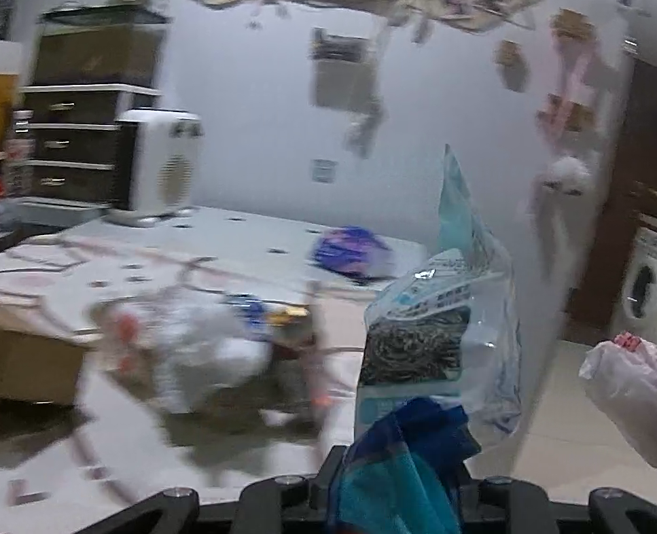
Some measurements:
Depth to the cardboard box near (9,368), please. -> 11.6in
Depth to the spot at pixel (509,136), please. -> 45.0in
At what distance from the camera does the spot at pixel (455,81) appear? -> 44.8in
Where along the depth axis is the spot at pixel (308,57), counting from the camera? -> 46.7in
